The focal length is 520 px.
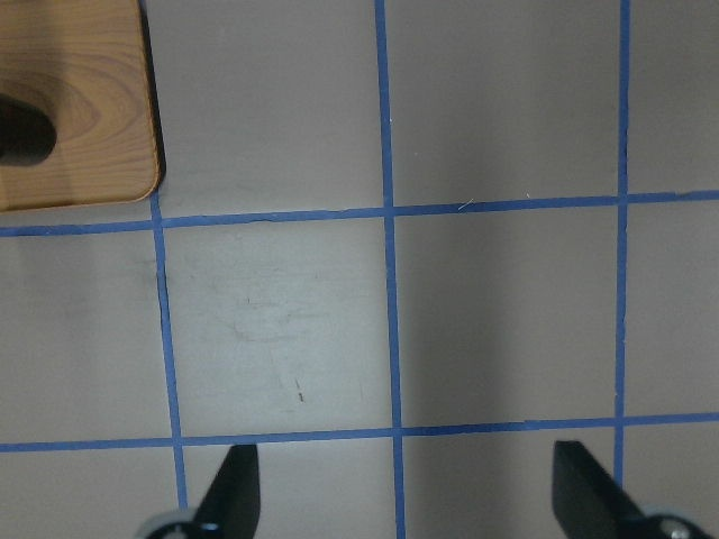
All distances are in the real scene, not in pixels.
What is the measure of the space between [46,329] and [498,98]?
53.3 centimetres

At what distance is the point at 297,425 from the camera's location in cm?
56.7

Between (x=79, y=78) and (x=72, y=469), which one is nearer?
(x=79, y=78)

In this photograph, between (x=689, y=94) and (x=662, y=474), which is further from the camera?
(x=662, y=474)

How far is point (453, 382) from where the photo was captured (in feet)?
1.838

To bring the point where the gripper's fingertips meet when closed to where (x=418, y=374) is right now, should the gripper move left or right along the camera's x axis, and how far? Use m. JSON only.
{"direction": "right", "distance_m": 0.046}

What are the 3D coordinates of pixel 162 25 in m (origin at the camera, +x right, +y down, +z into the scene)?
(-0.202, -0.244, 0.519)

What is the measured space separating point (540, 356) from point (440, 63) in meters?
0.323

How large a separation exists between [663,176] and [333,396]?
415mm

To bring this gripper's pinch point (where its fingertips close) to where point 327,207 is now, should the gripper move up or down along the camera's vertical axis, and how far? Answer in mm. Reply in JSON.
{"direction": "up", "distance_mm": 122}

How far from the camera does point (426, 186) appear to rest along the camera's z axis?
53.6 centimetres

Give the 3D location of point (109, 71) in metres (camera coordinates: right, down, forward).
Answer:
(-0.257, -0.199, 0.522)

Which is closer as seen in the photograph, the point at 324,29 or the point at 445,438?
the point at 324,29

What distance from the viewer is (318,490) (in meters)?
0.575

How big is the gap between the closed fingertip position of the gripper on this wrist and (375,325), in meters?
0.393

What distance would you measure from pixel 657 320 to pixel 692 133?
19.6 centimetres

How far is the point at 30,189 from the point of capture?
21.10 inches

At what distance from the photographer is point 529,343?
55.5 cm

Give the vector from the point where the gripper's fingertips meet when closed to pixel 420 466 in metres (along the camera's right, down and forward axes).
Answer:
(0.050, 0.159, 0.411)

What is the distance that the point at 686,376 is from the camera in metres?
0.558

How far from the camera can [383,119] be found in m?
0.529

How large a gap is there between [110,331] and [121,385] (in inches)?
2.38

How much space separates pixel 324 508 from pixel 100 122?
474 millimetres

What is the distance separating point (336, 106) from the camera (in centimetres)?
52.7

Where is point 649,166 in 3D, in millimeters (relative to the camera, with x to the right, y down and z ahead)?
(293, -105, 532)
